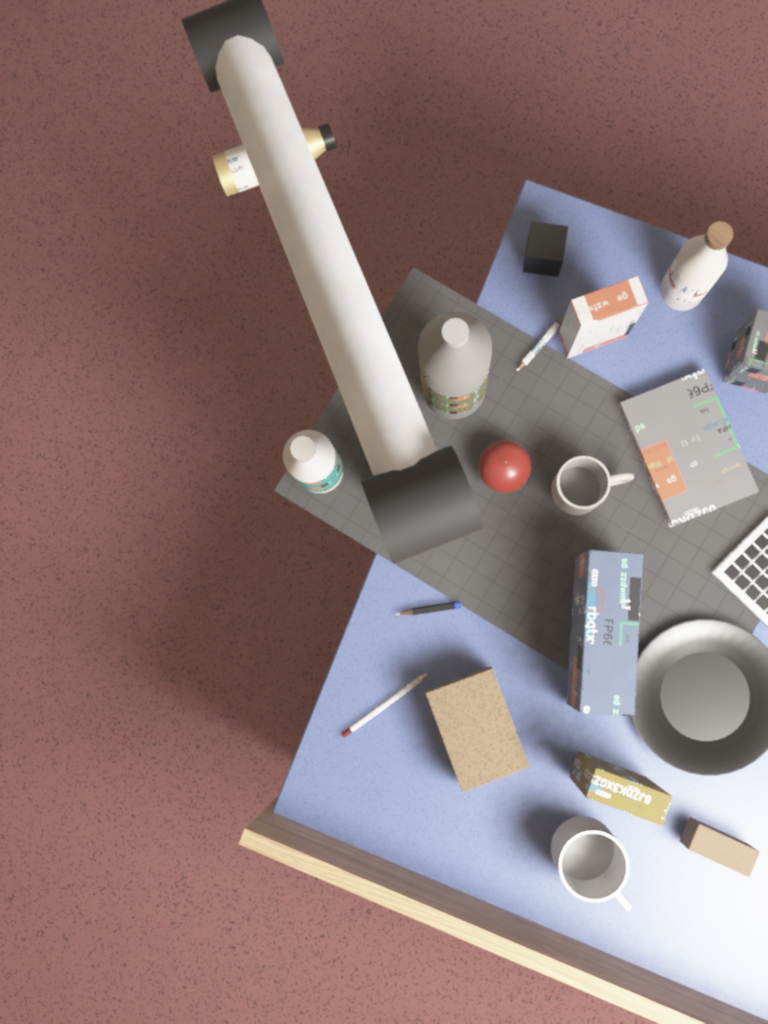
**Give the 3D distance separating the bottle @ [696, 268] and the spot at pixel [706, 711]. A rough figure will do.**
58 cm

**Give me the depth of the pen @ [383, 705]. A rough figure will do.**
159 cm

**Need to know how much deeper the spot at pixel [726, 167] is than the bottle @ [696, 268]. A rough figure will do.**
78 cm

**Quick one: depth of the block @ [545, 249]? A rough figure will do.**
157 cm

